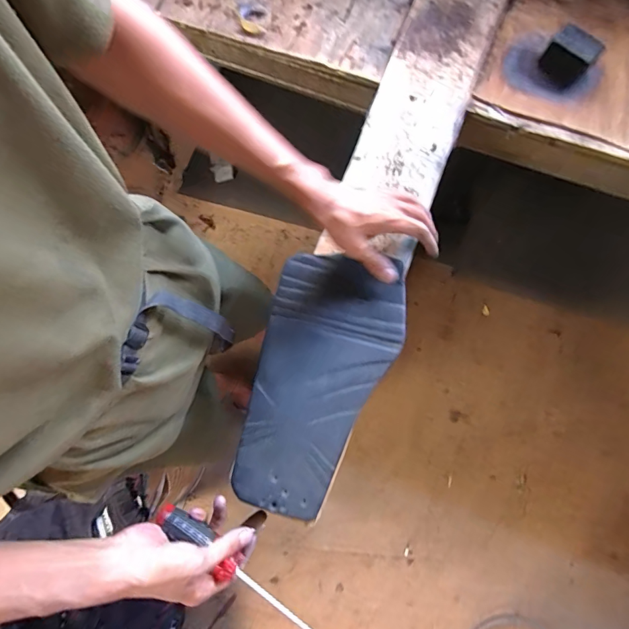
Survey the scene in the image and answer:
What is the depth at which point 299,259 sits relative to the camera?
0.538 m

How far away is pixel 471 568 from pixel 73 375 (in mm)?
1438

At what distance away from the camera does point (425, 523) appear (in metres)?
1.329

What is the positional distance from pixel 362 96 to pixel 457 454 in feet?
3.740

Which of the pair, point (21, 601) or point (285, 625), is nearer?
point (21, 601)

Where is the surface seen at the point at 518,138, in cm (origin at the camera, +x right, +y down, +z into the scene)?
(31.6, -27.2, 62.9)

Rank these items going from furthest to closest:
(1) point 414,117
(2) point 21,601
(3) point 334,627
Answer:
(3) point 334,627 → (1) point 414,117 → (2) point 21,601

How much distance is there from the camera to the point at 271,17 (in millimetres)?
651

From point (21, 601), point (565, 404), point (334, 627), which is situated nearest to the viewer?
point (21, 601)

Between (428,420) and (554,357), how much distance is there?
492mm

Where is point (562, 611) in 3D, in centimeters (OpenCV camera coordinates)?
(81.8, 97.9, 133.5)

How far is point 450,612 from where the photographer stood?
4.212 ft

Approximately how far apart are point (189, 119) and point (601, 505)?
1664 mm

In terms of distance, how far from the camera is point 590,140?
58.8 cm

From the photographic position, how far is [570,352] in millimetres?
1405

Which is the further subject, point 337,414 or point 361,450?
point 361,450

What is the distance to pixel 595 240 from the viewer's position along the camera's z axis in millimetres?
1317

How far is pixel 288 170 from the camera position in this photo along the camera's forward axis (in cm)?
40.0

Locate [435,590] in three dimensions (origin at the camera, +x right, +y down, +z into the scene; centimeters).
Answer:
(38.6, 88.3, 129.8)

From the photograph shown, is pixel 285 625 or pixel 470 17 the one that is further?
pixel 285 625

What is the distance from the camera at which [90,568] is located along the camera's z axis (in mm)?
357

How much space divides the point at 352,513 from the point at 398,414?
1.177ft

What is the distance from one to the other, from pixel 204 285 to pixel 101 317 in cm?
19.1
